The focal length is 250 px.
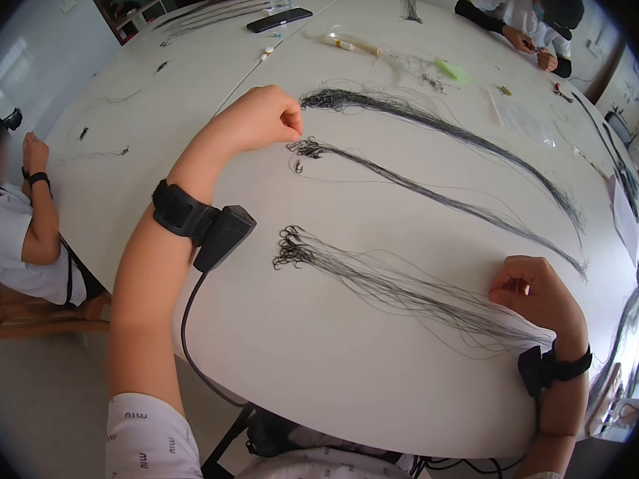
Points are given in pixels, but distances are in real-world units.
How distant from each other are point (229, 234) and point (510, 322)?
0.328 m

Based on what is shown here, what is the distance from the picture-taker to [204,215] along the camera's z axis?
7.98 inches

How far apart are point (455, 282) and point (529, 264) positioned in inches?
3.58

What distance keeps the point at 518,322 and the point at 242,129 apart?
1.224 feet

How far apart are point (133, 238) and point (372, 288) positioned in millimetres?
242

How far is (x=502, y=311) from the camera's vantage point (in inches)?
8.73

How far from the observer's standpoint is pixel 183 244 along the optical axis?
0.668 feet

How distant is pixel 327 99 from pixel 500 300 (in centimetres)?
34.4

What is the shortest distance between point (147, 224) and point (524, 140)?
54.3 centimetres

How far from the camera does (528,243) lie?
0.793 ft

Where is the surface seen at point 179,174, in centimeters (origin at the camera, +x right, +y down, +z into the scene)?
(-11.6, -5.5, 17.4)

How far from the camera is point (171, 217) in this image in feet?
0.577

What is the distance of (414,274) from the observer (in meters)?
0.244

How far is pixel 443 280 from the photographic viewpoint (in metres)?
0.240

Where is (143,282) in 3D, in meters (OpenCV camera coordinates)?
(-0.162, 0.040, 0.180)

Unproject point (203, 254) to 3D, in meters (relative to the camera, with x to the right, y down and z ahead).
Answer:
(-0.107, 0.014, 0.208)

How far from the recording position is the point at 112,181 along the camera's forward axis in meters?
0.308

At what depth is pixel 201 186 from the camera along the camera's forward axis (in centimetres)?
18.8
